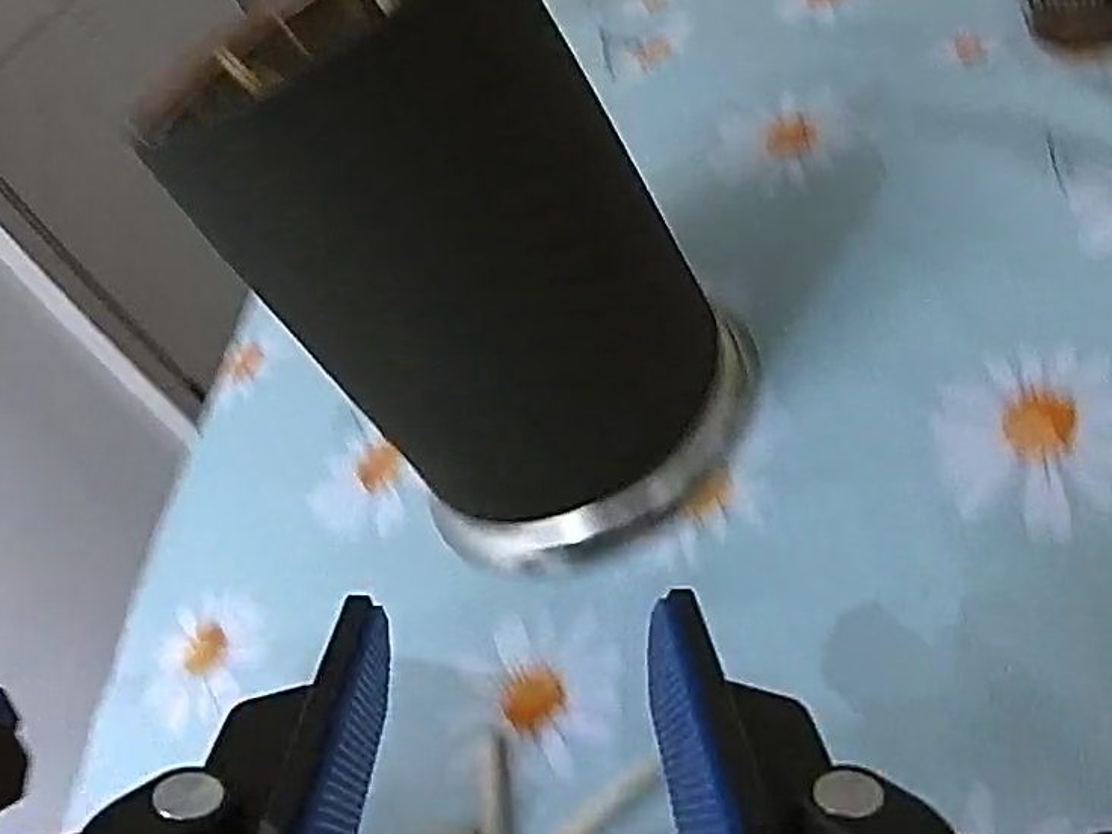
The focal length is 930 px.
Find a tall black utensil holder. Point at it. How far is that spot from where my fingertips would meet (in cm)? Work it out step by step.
Where the fingertips would meet: at (519, 647), depth ≈ 12.9 cm
Tall black utensil holder: at (425, 185), depth ≈ 19.6 cm
Forward = object depth − fingertip depth = 19.6 − 12.9 = 6.7 cm
Right of the fingertips ≈ -2.0 cm
Down from the fingertips ≈ -8.1 cm
Distance = √(forward² + right² + down²) = √(6.7² + (-2.0)² + (-8.1)²) = 10.7 cm
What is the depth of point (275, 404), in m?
0.422
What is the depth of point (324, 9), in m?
0.256
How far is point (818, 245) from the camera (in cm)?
30.5
